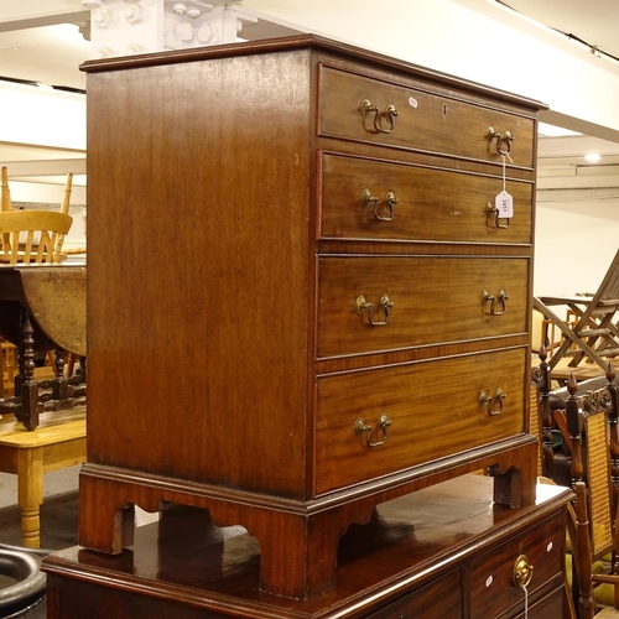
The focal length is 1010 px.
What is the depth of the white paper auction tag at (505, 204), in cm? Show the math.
Endpoints: (503, 190), (505, 219)
Actual size ≈ 5.7 cm
Size in the image = √((505 - 503)² + (219 - 190)²) = 29 px
Depth = focal length · actual size / size in the image = 1010 · 5.7 / 29 = 198.5 cm
